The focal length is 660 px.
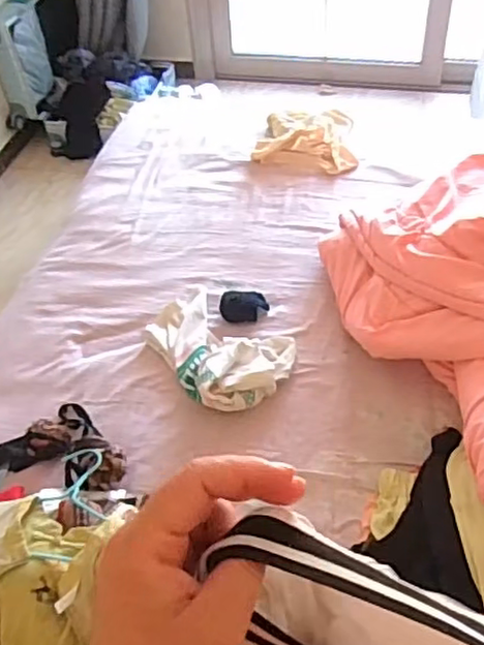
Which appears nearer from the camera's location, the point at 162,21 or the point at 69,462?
the point at 69,462

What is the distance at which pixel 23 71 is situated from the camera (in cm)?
227.3

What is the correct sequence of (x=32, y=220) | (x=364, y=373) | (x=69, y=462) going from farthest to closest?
(x=32, y=220) → (x=364, y=373) → (x=69, y=462)

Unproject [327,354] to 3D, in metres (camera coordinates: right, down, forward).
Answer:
(0.156, 0.058, 1.195)

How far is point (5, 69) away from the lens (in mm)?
2239

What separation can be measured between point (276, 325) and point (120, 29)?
5.714 feet

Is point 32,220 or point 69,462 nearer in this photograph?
point 69,462

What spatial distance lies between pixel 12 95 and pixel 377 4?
1382 millimetres

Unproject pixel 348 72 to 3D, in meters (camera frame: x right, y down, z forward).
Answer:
(0.434, -1.024, 2.656)

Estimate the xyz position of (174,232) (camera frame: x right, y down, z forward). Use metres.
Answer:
(-0.148, -0.198, 1.441)

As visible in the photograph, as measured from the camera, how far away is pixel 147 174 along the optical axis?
159.5 cm

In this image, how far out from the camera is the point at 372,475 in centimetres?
104.3

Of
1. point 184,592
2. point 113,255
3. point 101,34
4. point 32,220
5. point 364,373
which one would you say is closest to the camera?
point 184,592

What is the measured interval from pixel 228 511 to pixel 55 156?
2.285 meters

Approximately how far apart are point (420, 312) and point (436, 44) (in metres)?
1.779

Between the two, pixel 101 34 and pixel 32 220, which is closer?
pixel 32 220

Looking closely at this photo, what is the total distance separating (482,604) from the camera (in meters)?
0.828

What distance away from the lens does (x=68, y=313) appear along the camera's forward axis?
1.305 m

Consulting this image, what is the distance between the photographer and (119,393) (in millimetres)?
1172

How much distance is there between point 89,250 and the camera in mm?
1426

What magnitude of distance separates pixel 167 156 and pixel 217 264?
1.347ft

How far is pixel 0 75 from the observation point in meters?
2.236

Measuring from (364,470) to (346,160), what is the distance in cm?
81.0
